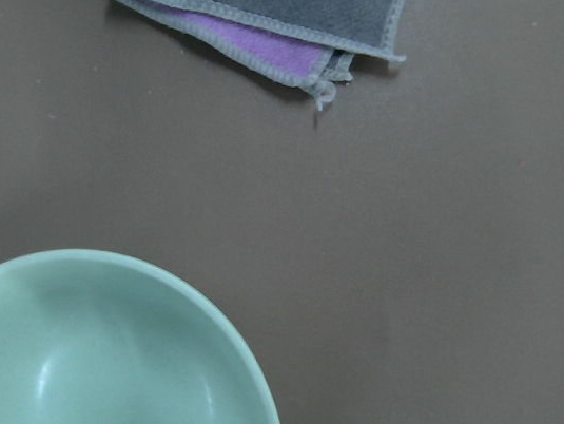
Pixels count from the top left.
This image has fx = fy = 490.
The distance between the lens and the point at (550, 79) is 0.210 m.
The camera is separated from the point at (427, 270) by 0.206 m.
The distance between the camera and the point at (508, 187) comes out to 0.208 m.
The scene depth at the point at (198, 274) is 0.210 m.
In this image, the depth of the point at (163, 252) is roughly 0.211 m.
